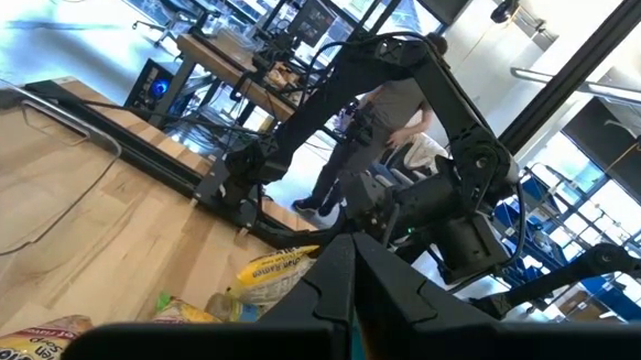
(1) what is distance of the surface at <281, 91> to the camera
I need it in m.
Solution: I'd estimate 1.875 meters.
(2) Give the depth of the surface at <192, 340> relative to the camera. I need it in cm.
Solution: About 3.4 centimeters.
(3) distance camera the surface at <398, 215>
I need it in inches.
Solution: Approximately 16.9 inches.
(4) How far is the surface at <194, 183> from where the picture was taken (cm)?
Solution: Depth: 69.7 centimeters.
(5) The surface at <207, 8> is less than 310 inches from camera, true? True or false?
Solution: True.
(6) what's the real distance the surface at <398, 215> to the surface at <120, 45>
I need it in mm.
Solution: roughly 4006 millimeters
